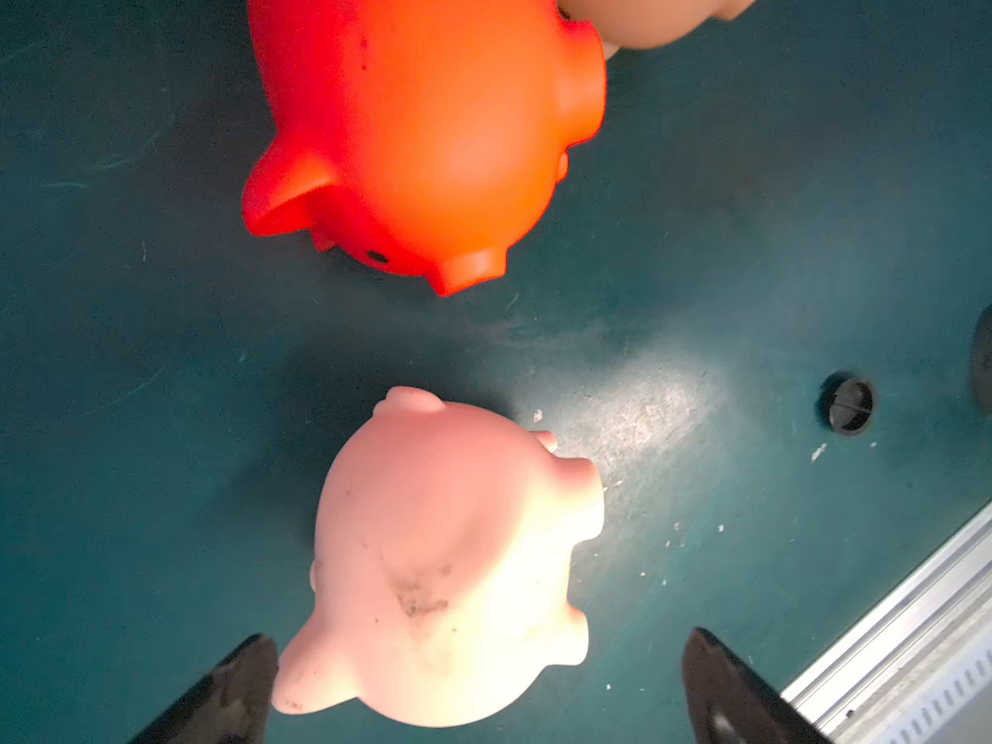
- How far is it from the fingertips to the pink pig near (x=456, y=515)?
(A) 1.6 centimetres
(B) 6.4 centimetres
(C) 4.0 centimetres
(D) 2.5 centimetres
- C
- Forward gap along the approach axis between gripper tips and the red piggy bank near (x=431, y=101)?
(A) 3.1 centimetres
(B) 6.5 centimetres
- B
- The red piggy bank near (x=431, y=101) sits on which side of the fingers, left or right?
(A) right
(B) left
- B
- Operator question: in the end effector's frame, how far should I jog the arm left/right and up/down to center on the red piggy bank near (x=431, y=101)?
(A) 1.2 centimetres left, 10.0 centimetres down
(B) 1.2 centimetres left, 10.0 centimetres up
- B
